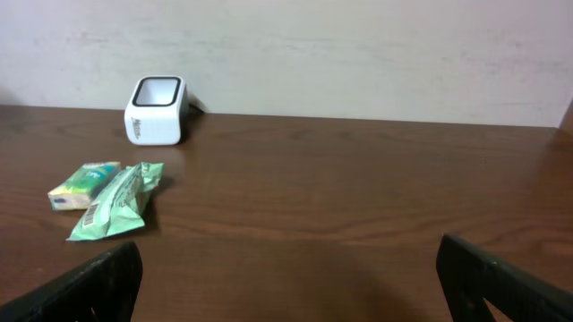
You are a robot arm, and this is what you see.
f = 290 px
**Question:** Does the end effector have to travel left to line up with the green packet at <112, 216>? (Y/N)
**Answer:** Y

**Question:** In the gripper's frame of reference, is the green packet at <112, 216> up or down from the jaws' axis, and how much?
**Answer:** down: 10.5 centimeters

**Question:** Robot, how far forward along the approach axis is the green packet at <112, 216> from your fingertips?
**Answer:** about 17.3 centimeters

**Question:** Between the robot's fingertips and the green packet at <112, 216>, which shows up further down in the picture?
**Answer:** the robot's fingertips

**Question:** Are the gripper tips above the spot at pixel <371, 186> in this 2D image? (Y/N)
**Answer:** N

